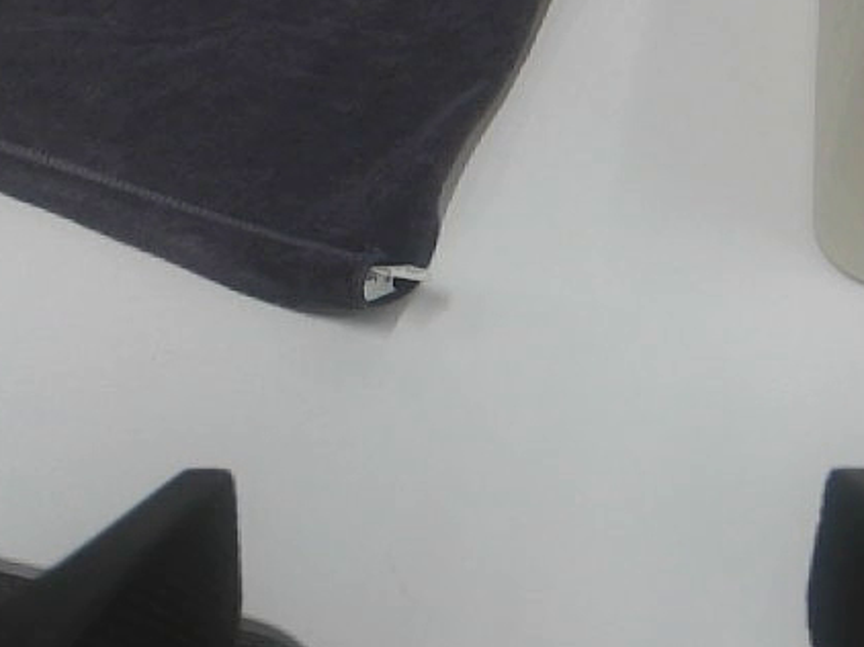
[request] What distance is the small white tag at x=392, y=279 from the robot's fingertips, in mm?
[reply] 309 millimeters
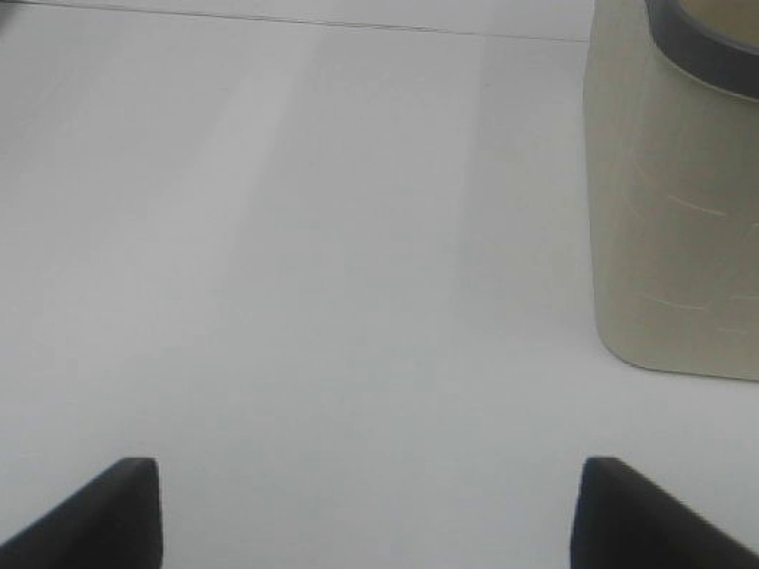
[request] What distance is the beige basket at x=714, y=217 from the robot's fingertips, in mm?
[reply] 271 millimeters
